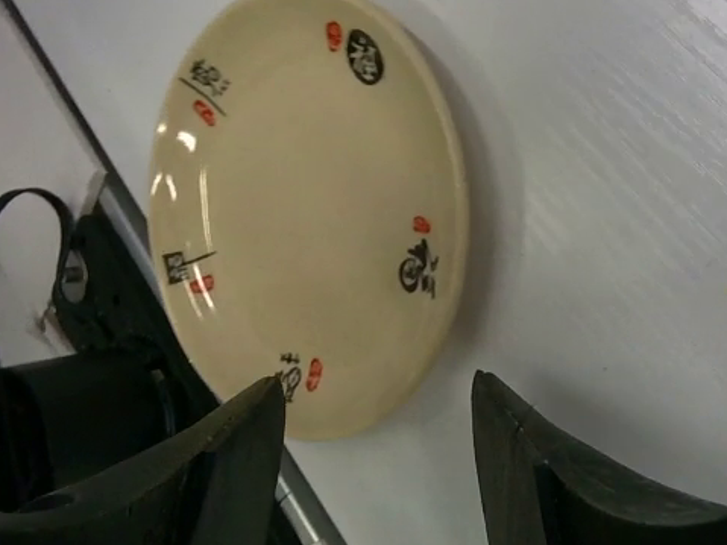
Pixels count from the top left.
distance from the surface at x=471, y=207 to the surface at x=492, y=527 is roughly 10cm
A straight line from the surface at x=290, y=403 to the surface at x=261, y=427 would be 10cm long.
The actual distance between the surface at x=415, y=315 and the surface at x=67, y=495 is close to 12cm.
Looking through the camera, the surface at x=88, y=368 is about 24cm away.
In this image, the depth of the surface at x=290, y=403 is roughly 22cm.
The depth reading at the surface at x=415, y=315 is 19cm.
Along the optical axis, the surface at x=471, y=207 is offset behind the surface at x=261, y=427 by 6cm.
